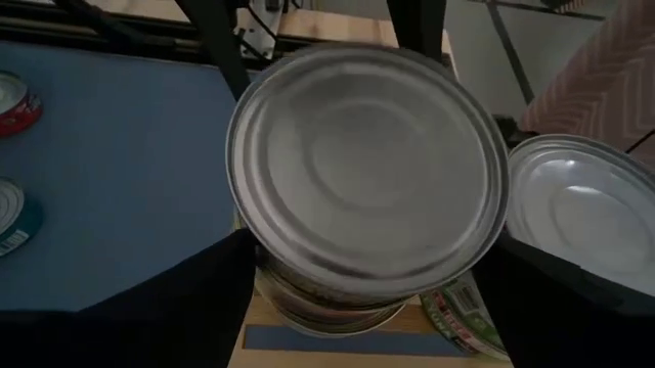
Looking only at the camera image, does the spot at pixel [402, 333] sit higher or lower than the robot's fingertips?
Lower.
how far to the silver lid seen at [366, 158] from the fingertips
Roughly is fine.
Around 0.03 meters.
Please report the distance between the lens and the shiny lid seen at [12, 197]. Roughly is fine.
Around 0.34 meters.
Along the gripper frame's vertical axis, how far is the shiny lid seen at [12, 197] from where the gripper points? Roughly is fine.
Down 0.08 meters.
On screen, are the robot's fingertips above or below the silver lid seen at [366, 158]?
Below.
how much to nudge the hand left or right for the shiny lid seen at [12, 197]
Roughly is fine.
Left 0.34 meters.
